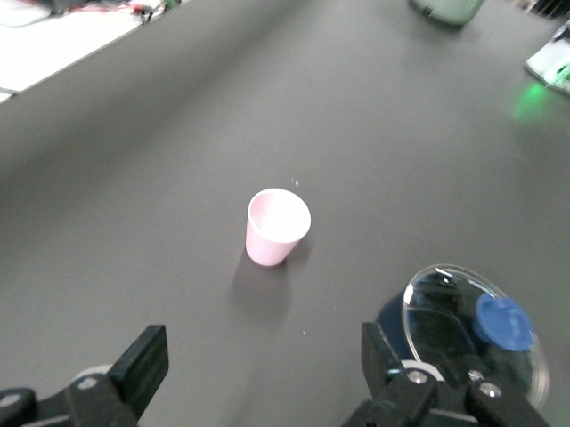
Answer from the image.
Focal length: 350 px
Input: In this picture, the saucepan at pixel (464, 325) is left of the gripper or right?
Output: right
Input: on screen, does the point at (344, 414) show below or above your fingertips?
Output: below
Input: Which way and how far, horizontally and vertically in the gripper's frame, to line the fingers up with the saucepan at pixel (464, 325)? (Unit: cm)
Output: 20.4 right; 7.5 down
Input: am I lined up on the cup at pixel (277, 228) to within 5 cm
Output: yes
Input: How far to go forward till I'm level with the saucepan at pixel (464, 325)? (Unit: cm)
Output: 20.7
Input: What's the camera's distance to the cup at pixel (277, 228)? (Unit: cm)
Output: 44.3
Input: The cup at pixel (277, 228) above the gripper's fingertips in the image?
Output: yes
